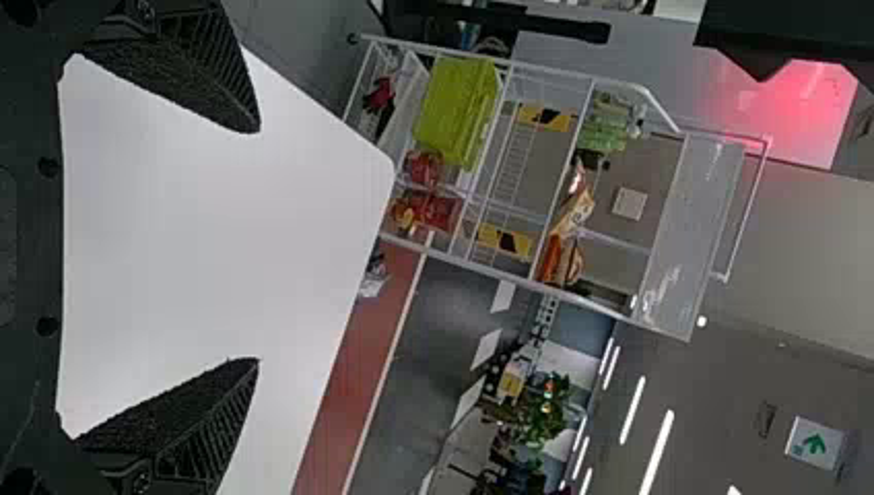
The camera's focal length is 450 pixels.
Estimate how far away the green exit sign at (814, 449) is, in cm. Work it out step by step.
True span ≈ 22.0 cm
Edge pixels: (810, 463), (822, 426)
Span in the image = √((822 − 810)² + (463 − 426)²) = 39 px
Distance = focal length × true span / span in the image = 450 × 22.0 / 39 = 253.8 cm
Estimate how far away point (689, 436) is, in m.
4.92
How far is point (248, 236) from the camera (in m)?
0.36
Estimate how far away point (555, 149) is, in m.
2.19
